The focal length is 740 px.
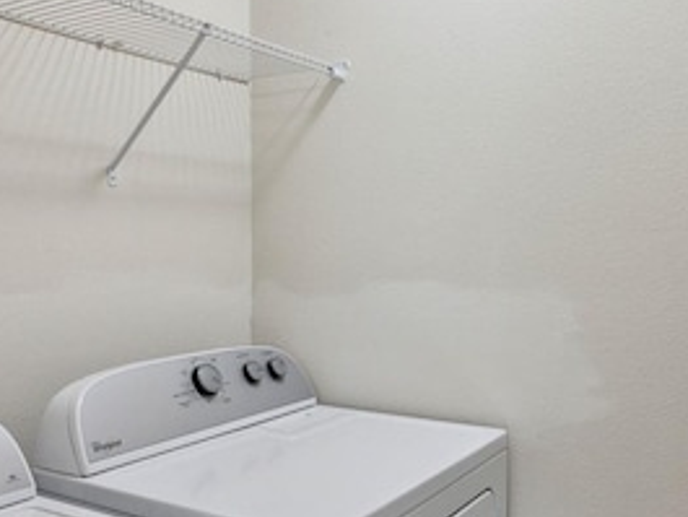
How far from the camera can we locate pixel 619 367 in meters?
1.61

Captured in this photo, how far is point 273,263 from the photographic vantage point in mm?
2134

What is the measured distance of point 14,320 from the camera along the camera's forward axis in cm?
158

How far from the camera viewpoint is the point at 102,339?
177 centimetres

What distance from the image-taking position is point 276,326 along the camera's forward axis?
2132 mm

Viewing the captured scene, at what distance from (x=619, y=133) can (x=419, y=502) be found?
2.92 feet

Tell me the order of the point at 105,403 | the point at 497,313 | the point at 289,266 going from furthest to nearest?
the point at 289,266
the point at 497,313
the point at 105,403

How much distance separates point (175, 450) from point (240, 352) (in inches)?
13.8

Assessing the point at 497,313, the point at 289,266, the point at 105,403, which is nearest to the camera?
the point at 105,403

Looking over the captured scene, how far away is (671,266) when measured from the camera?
1.55 meters

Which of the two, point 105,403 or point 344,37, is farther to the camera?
point 344,37

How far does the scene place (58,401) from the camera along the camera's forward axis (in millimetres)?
1488

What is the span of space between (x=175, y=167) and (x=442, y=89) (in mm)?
720

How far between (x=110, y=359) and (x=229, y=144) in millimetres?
703

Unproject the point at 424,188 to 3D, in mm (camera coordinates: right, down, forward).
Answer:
(202, -176, 1868)

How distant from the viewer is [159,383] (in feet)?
5.34

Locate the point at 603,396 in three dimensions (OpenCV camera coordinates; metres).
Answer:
(0.57, 0.30, 1.62)

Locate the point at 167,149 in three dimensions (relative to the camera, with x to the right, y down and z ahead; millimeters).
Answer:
(-458, -282, 1937)

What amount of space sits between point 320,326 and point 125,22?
0.91 metres

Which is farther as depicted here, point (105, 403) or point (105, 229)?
point (105, 229)

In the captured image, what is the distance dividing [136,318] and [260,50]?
721mm

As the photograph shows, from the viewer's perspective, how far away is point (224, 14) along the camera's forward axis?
2.10 metres

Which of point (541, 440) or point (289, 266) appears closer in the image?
point (541, 440)
